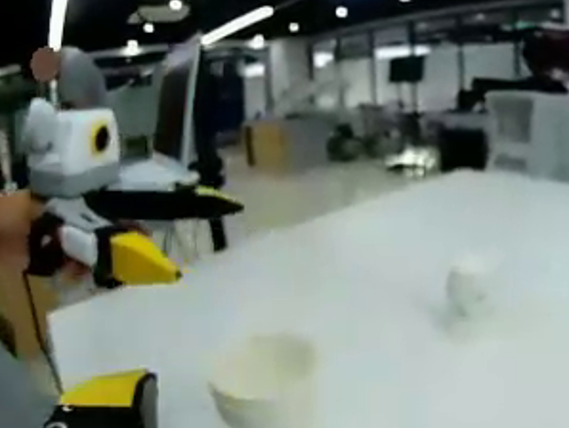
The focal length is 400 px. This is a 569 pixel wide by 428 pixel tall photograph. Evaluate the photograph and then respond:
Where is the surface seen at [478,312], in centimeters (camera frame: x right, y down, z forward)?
(19.8, 10.6, 37.9)

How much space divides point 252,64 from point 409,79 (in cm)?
244.2

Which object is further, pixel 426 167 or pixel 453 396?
pixel 426 167

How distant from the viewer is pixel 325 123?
576.7cm

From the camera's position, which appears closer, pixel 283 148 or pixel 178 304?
pixel 178 304

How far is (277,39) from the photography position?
575.9 centimetres

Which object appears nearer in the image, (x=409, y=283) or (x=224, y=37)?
(x=409, y=283)

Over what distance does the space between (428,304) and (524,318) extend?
12.3cm

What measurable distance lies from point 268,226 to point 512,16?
4.401 meters

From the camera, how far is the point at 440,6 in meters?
5.019

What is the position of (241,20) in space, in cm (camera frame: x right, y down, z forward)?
(-78.7, -291.8, 570.0)

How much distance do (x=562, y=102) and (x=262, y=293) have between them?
1.008 meters

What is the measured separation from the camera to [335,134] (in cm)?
584.9

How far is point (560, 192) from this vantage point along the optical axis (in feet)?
2.816

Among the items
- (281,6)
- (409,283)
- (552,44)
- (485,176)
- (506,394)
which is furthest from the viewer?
(281,6)

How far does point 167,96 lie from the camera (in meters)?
0.847

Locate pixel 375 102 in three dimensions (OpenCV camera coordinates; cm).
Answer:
(128.6, -163.8, 564.8)

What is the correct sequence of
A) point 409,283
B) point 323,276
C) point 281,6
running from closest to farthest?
point 409,283 < point 323,276 < point 281,6

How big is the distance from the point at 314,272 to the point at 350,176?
4.529 meters

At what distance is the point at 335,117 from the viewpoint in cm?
579.1

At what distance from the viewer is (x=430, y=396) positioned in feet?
1.054

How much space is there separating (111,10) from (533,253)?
584.9 cm

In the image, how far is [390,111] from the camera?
556.2cm
